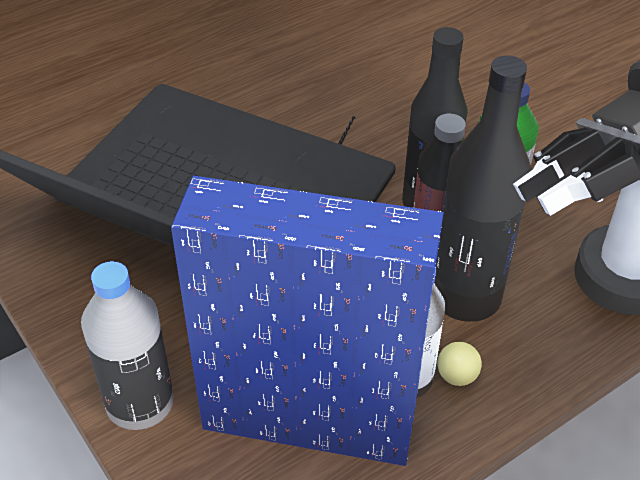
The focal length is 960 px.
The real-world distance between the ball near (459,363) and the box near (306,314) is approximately 9.1 inches.
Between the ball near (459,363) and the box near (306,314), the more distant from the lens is the ball.
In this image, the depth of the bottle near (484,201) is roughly 34.4 inches.
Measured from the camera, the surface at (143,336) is 32.4 inches away.
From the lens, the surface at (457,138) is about 37.7 inches away.
